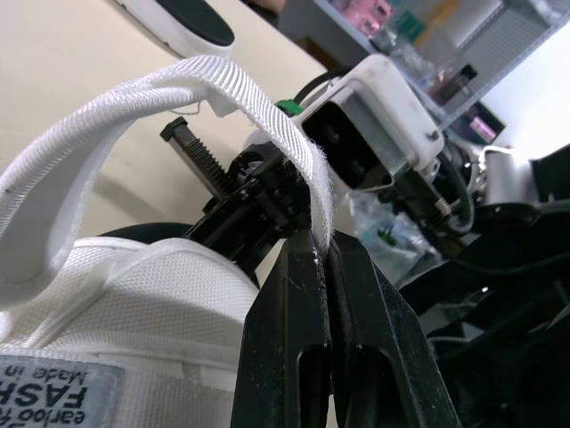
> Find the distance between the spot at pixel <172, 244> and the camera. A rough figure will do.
The camera sees the spot at pixel <172, 244> at a depth of 12 centimetres.
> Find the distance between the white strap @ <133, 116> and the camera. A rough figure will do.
The camera sees the white strap @ <133, 116> at a depth of 7 centimetres.
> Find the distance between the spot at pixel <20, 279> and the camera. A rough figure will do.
The camera sees the spot at pixel <20, 279> at a depth of 8 centimetres.
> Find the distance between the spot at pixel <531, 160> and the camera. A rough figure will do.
The camera sees the spot at pixel <531, 160> at a depth of 32 centimetres.
